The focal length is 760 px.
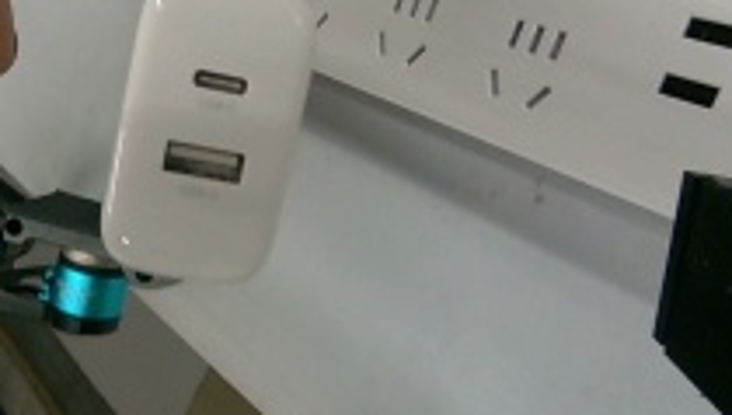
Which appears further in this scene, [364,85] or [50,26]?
[50,26]

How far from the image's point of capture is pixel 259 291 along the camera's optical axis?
11.99 inches

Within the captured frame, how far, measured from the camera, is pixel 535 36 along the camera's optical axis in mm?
212

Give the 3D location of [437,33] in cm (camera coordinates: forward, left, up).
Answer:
(23.0, -2.1, 5.2)

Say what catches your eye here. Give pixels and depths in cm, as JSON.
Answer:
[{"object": "white power strip", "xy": [615, 5], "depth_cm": 20.0}]

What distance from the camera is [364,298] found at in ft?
0.899

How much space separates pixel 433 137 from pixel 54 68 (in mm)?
258

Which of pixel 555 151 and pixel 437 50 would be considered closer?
pixel 555 151

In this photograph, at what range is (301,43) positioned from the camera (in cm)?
11.2

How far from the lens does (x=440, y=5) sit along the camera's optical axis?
0.753 ft

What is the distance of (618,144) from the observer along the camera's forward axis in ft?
0.647

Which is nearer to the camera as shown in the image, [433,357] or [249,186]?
[249,186]

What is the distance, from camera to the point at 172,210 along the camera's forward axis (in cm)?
11.3

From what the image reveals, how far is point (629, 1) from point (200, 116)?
13.0cm

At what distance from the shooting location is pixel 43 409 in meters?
1.506

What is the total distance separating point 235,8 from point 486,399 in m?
0.171

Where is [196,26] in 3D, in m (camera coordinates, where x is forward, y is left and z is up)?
(0.108, 0.025, 0.027)

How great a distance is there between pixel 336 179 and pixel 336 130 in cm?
1.8
